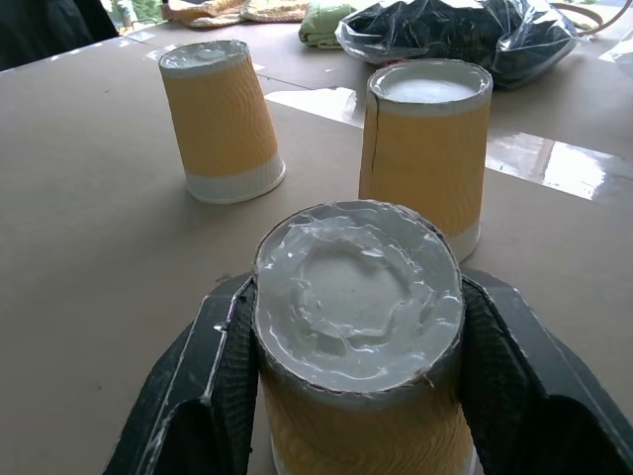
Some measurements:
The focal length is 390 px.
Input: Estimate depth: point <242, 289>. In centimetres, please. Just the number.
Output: 8.9
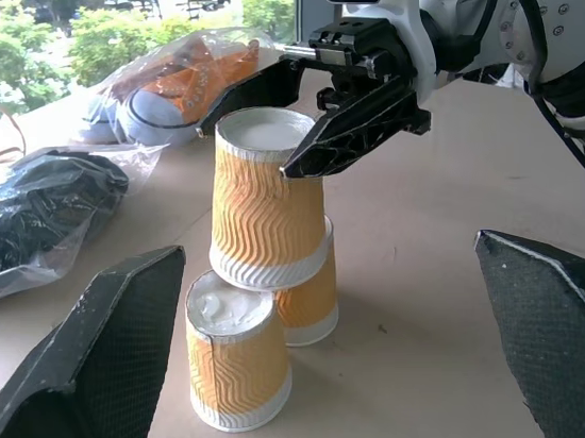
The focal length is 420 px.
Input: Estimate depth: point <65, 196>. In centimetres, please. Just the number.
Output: 35.5
